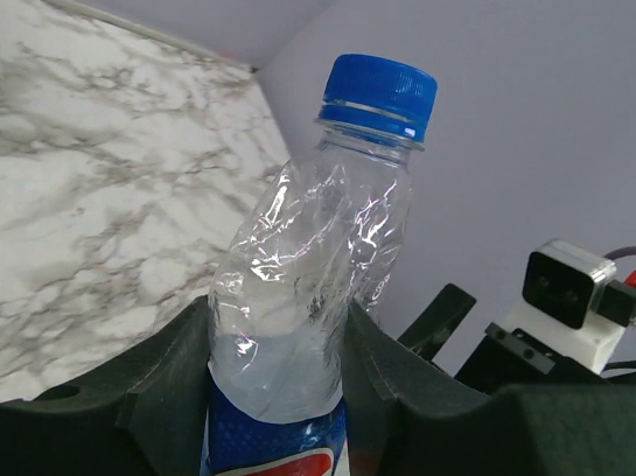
**Based on the image, is the blue cap at (372, 92) less than 30 mm across?**
yes

**To be placed on the bottle, does the blue cap at (372, 92) have to go down or up in the frame?**
down

